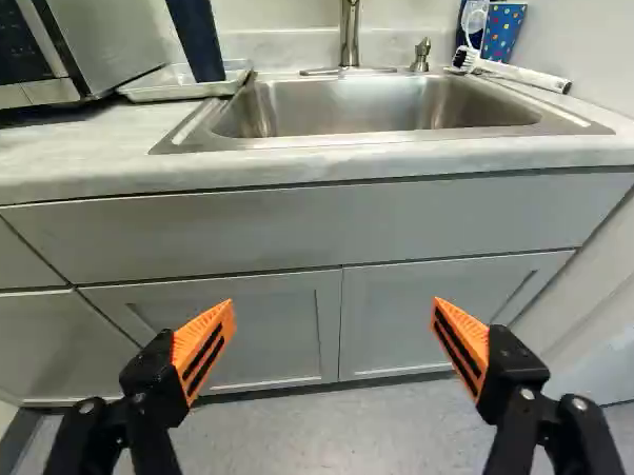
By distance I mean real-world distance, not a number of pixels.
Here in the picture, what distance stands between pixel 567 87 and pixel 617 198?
0.849 ft

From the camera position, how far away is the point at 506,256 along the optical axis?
452 millimetres

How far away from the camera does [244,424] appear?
774 millimetres

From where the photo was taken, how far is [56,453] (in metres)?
0.085

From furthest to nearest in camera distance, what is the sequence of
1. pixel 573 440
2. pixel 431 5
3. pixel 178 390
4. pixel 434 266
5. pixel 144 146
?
pixel 431 5 → pixel 434 266 → pixel 144 146 → pixel 178 390 → pixel 573 440

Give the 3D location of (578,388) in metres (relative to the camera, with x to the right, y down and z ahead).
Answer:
(0.668, 0.385, 0.574)

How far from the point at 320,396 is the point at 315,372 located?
0.132m

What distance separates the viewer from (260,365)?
2.392 ft

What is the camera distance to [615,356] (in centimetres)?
46.0

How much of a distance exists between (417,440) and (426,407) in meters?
0.105

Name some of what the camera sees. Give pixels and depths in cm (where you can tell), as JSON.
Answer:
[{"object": "white tray", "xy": [237, 77]}, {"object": "steel sink", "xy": [374, 103], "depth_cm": 69.6}, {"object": "blue patterned cup", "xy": [506, 31], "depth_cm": 58.2}, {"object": "counter", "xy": [79, 160], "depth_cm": 32.6}, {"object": "dark blue cup", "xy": [196, 33]}]

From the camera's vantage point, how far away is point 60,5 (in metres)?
0.388

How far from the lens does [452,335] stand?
14.3 centimetres

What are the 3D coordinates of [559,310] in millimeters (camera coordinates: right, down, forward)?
(528, 158, 507)

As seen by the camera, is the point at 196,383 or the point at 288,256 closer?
the point at 196,383

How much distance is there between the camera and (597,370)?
51.0 centimetres

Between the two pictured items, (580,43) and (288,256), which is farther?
(580,43)

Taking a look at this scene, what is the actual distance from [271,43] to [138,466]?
880mm
